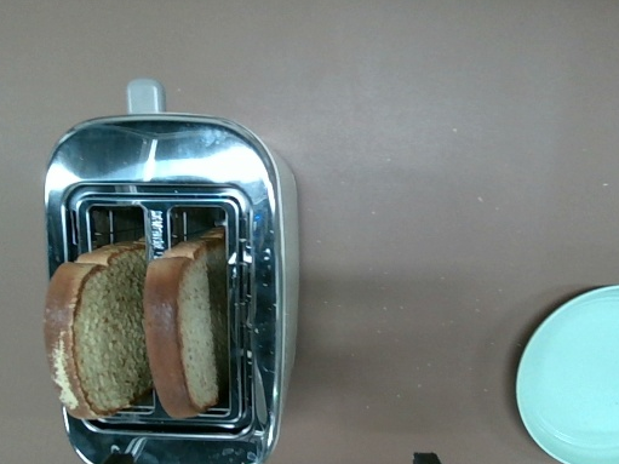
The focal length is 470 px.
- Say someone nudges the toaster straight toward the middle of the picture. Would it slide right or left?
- right
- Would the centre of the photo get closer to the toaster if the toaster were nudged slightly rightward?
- yes
